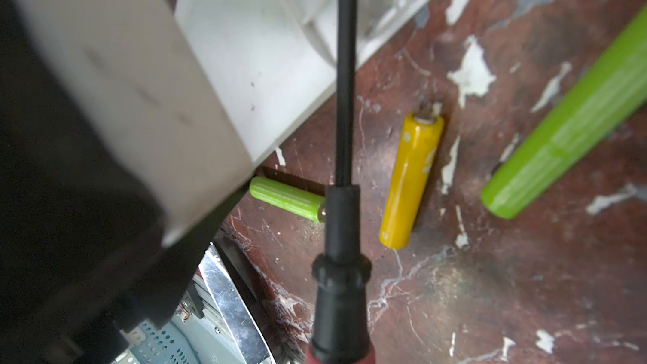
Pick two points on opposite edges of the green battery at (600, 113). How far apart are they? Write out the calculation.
Real size ≈ 1.0 cm
Edge pixels: (575, 85), (614, 129)
Apparent size = √((614 − 575)² + (129 − 85)²) = 59 px
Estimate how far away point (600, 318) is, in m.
0.080
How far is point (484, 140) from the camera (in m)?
0.076
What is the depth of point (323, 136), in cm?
10.9
